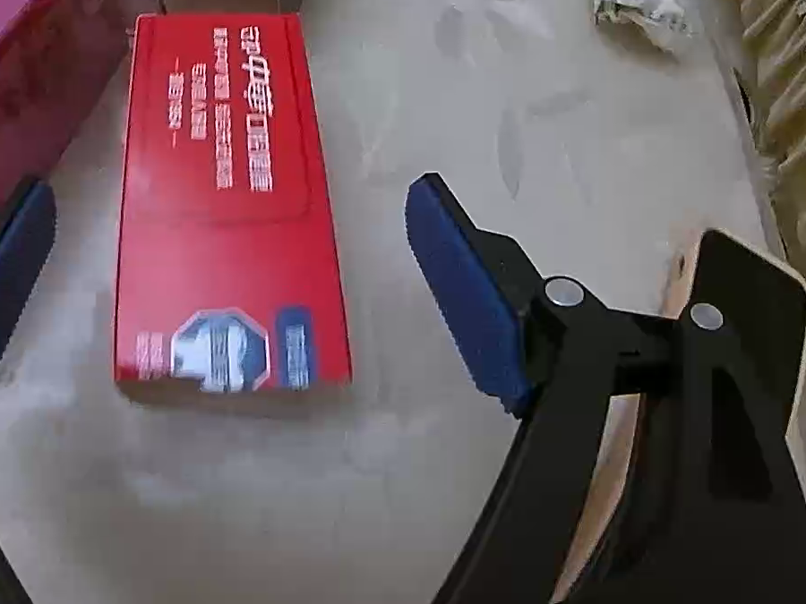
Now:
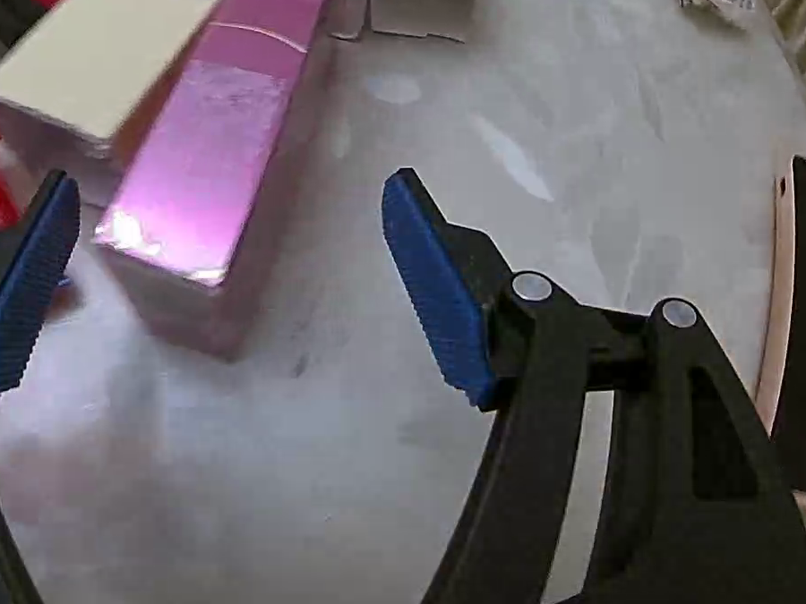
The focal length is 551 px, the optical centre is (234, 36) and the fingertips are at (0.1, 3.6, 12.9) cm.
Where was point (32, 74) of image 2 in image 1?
out of view
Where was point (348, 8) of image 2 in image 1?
[131, 5]
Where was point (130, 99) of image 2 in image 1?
out of view
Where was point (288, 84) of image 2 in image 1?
out of view
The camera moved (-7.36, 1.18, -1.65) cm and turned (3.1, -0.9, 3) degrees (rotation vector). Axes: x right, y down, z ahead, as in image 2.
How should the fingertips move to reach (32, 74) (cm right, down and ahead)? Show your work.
Same point in image 1: out of view, so can't triangulate
Depth ~ 14.2 cm
Right of the camera ~ -5.5 cm
Down from the camera ~ 1.0 cm
Offset = (right, down, depth) - fingertips = (-5.5, 1.0, 14.2) - (0.1, 3.6, 12.9) = (-5.6, -2.6, 1.3) cm
Would the fingertips close on that exact spot? no
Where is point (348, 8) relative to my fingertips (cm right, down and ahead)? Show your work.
Same point in image 1: (131, 5)
Lens distortion: small
Corrected for the turn = (131, 5) rotated by (-3.1, 0.9, -3) degrees = (139, 40)
Shift in x = 139 - 348 = -209 px
Pixels from centre = 139 - 234 = -95 px
Depth = (focal length * move right - pixels from centre * move ahead) / shift = (551 * (-7.36) - (-95) * (-1.65)) / (-209) = (-4055.36 - 156.75) / (-209) = -4212.11 / (-209) = 20.2 cm
Right of the camera = (x - centre x) * depth / focal length = (348 - 234) * 20.2 / 551 = 4.2 cm
Down from the camera = (y - centre y) * depth / focal length = (8 - 36) * 20.2 / 551 = -1.0 cm
Offset = (right, down, depth) - fingertips = (4.2, -1.0, 20.2) - (0.1, 3.6, 12.9) = (4.1, -4.6, 7.3) cm
Would the fingertips close on that exact spot? no
